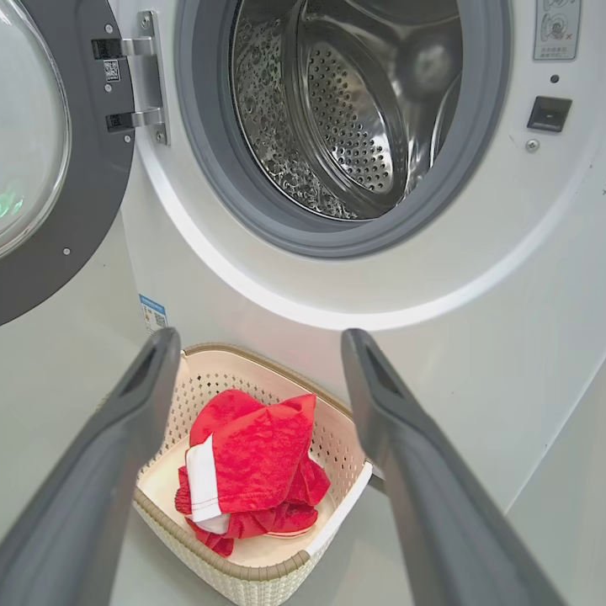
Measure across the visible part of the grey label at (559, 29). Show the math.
Real size ≈ 2.4 cm
Endpoints: (536, 28), (579, 31)
Apparent size = √((579 - 536)² + (31 - 28)²) = 43 px
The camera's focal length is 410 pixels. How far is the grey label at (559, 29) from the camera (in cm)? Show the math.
Distance = focal length × real size / apparent size = 410 × 2.4 / 43 = 22.9 cm
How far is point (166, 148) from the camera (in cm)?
49.5
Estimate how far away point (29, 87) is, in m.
0.37
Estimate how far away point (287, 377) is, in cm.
51.4
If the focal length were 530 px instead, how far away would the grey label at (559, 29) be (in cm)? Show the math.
Distance = focal length × real size / apparent size = 530 × 2.4 / 43 = 29.6 cm
